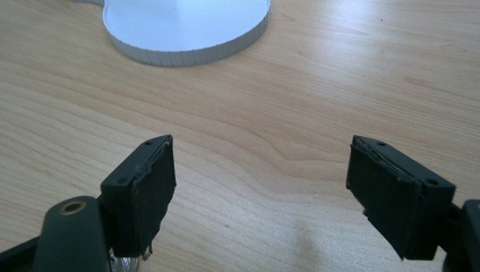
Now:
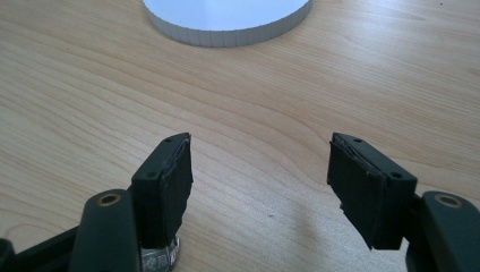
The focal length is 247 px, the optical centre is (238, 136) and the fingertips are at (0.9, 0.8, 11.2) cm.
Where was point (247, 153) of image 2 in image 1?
[205, 167]
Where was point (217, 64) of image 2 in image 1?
[177, 82]
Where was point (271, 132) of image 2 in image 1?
[227, 145]
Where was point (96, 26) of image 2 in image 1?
[58, 50]
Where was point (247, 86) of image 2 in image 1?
[206, 103]
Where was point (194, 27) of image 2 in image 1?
[153, 49]
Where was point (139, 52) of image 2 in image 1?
[101, 74]
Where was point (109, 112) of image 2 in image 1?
[69, 135]
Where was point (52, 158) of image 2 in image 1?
[8, 184]
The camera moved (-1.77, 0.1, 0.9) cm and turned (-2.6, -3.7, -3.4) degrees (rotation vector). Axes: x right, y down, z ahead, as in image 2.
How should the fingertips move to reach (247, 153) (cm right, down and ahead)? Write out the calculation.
In image 1: (205, 167)
Lens distortion: small
Corrected for the turn = (205, 167) rotated by (2.6, 3.7, 3.4) degrees = (220, 154)
Disparity in x = 220 - 247 = -27 px
Pixels from centre = 220 - 238 = -18 px
Depth = (focal length * move right - pixels from centre * move ahead) / disparity = (247 * (-1.77) - (-18) * 0.9) / (-27) = (-437.19 - (-16.2)) / (-27) = -420.99 / (-27) = 15.6 cm
Right of the camera = (x - centre x) * depth / focal length = (247 - 238) * 15.6 / 247 = 0.6 cm
Down from the camera = (y - centre y) * depth / focal length = (153 - 136) * 15.6 / 247 = 1.1 cm
From the fingertips = (right, down, depth) - fingertips = (0.6, 1.1, 15.6) - (0.9, 0.8, 11.2) = (-0.3, 0.3, 4.4) cm
If I closed now, would that point be between the fingertips? no
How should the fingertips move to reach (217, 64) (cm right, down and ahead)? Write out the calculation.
In image 1: (177, 82)
Lens distortion: small, but there's too little parallax to triangulate reliably
Depth by eye ≈ 19.5 cm
Right of the camera = (x - centre x) * depth / focal length = (217 - 238) * 19.5 / 247 = -1.7 cm
Down from the camera = (y - centre y) * depth / focal length = (64 - 136) * 19.5 / 247 = -5.7 cm
From the fingertips = (right, down, depth) - fingertips = (-1.7, -5.7, 19.5) - (0.9, 0.8, 11.2) = (-2.6, -6.5, 8.3) cm
If I closed now, would that point be between the fingertips? no
